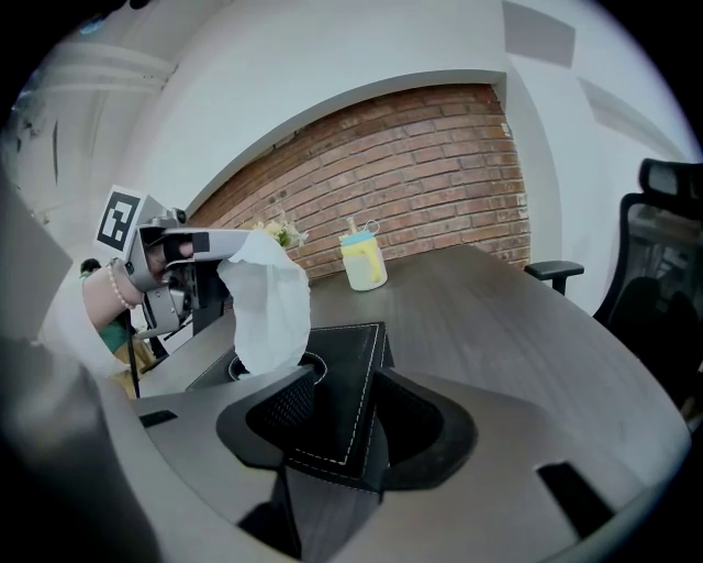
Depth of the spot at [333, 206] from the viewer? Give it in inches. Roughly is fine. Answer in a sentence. The z-distance from the camera to the spot at [333, 206] is 27 in.
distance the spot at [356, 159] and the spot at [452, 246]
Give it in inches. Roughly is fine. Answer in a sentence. Measured in 3D, the distance from the spot at [356, 159] to the spot at [452, 246] is 21 in.
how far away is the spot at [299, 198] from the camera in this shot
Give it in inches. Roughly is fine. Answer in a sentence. Looking through the camera, the spot at [299, 198] is about 27 in away.
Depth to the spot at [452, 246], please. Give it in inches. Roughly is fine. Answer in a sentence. From the lens, the spot at [452, 246] is about 24 in away.
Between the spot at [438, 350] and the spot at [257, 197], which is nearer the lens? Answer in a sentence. Of the two, the spot at [257, 197] and the spot at [438, 350], the one nearest the camera is the spot at [438, 350].
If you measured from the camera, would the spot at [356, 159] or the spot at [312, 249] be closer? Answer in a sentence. Of the spot at [356, 159] and the spot at [312, 249], the shallower in depth is the spot at [356, 159].
